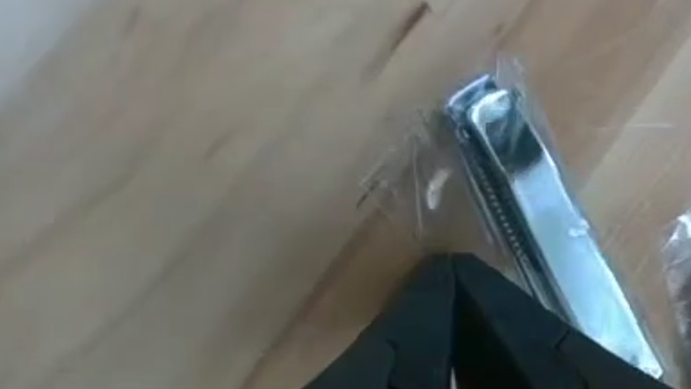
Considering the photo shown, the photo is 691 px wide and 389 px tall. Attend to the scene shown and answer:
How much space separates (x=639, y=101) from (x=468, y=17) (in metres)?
0.040

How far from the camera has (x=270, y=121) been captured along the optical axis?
0.085 metres

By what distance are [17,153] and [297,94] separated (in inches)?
1.44

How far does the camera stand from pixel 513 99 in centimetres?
9.6

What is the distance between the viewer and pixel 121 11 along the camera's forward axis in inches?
3.03

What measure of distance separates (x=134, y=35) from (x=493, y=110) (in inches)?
2.18

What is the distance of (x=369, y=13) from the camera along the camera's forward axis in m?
0.087

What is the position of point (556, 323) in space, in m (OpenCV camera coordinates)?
(0.027, 0.017, 0.074)

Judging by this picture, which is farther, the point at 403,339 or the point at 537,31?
the point at 537,31

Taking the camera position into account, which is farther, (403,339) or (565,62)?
(565,62)

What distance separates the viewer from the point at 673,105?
0.108 meters

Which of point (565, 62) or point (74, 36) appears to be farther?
point (565, 62)

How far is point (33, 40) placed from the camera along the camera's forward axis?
0.245ft

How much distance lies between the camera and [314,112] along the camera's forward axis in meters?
0.087

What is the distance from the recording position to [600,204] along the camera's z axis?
4.20 inches

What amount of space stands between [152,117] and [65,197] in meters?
0.015

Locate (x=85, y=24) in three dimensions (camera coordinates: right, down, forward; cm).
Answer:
(-3.2, -2.1, 7.6)
